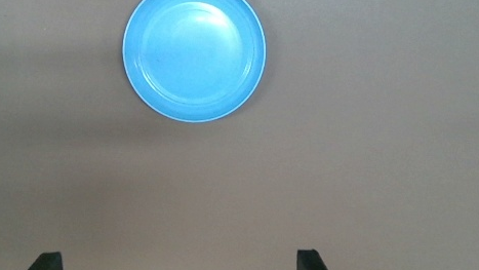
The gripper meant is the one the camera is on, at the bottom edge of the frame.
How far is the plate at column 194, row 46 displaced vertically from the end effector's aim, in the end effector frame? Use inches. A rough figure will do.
up: 4

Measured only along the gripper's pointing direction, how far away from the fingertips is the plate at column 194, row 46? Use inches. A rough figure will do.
16

